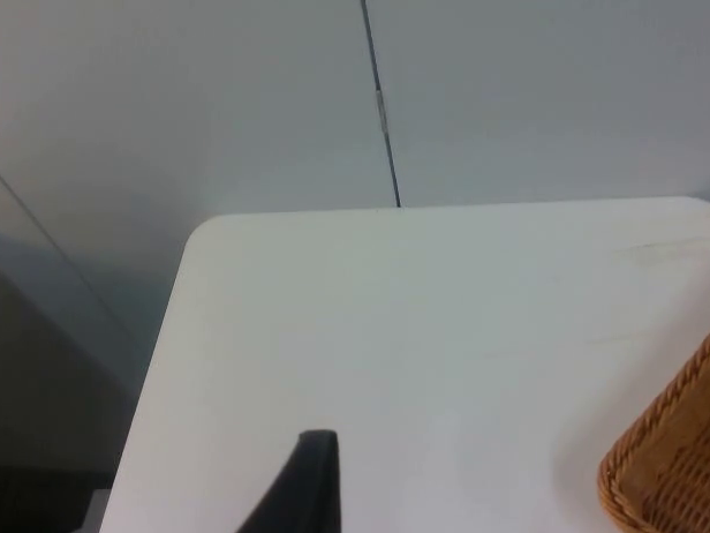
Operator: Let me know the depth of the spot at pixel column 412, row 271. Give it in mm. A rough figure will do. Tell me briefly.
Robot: Estimated at 661 millimeters.
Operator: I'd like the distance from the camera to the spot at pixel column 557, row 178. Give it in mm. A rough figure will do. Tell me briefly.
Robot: About 661 millimeters.
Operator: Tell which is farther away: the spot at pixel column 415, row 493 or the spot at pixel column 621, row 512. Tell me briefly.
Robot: The more distant is the spot at pixel column 415, row 493.
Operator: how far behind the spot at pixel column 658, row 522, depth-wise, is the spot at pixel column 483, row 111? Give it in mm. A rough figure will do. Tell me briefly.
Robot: Depth difference is 129 millimeters.
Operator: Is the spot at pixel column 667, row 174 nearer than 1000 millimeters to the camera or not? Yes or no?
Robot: yes
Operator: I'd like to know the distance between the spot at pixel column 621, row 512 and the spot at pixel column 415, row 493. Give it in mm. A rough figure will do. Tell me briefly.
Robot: I get 151 millimeters.
